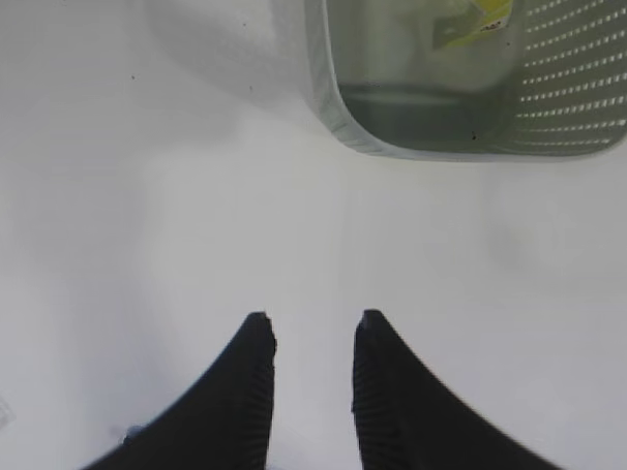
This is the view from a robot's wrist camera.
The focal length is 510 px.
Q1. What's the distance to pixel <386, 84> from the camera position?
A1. The depth is 30.3 cm.

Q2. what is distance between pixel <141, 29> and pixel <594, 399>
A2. Around 35.9 cm.

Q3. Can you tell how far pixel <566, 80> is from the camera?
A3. Estimated at 28.0 cm.

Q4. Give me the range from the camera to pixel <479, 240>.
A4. Roughly 31.7 cm from the viewpoint.

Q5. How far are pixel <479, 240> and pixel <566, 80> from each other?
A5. roughly 10.3 cm

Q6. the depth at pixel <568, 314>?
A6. 33.0 cm, roughly.

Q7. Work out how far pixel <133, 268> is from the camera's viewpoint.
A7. Roughly 28.2 cm from the viewpoint.

